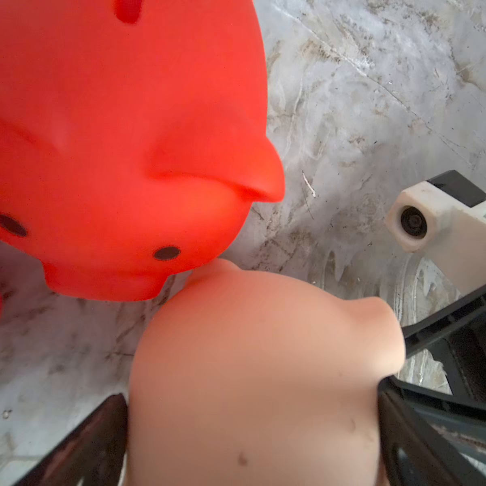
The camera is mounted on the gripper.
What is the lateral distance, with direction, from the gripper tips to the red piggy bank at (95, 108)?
1.4 inches to the left or so.

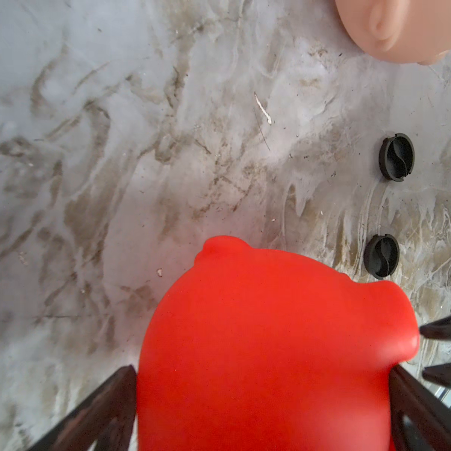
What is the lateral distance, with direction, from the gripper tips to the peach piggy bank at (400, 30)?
2.8 inches to the right or so.

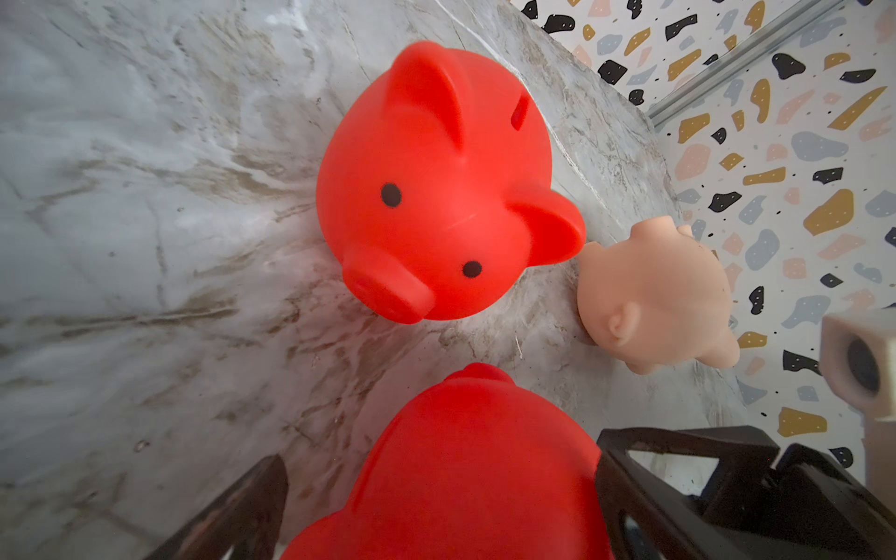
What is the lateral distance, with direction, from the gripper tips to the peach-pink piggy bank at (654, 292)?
5.8 inches to the right or so.

